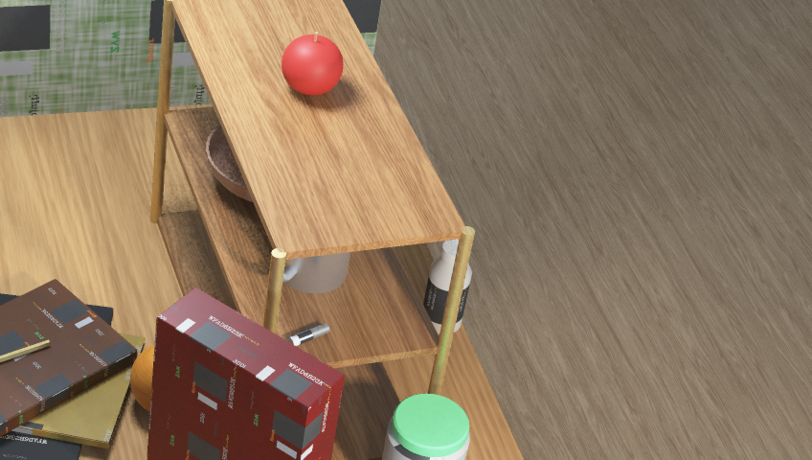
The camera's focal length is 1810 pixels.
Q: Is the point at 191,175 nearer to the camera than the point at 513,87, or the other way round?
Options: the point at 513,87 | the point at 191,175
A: the point at 191,175
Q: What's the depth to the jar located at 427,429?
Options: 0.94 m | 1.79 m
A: 1.79 m
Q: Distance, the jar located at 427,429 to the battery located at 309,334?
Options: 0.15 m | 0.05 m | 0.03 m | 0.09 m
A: 0.15 m
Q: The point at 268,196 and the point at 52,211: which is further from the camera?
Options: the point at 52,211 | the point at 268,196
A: the point at 52,211
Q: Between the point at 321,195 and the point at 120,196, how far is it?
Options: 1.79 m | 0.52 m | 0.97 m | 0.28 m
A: 0.52 m
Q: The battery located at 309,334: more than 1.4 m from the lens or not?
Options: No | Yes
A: Yes
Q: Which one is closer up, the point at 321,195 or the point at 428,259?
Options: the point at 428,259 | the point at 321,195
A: the point at 321,195
